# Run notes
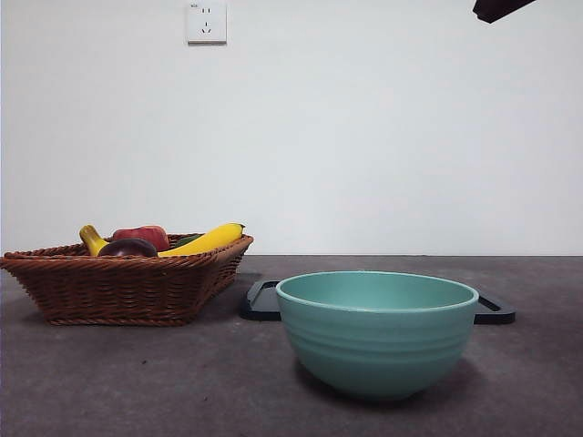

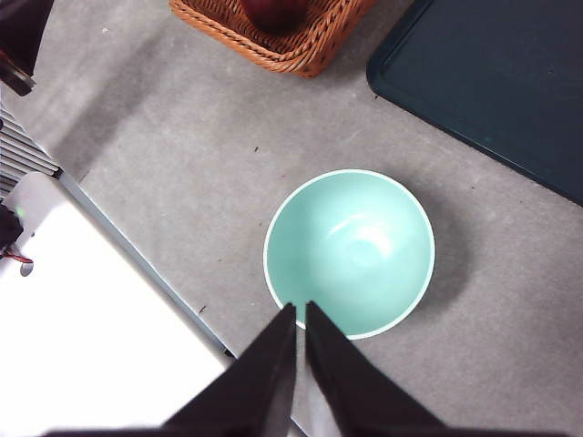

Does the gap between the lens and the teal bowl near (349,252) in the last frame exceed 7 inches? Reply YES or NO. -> YES
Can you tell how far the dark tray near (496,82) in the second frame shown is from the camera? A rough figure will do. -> around 13 inches
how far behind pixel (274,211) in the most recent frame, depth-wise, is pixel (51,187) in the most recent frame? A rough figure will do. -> around 4 inches
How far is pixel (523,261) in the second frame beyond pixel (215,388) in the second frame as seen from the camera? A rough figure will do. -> around 9 inches
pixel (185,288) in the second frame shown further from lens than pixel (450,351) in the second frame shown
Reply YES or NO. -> YES
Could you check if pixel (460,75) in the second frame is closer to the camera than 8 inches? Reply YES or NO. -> NO
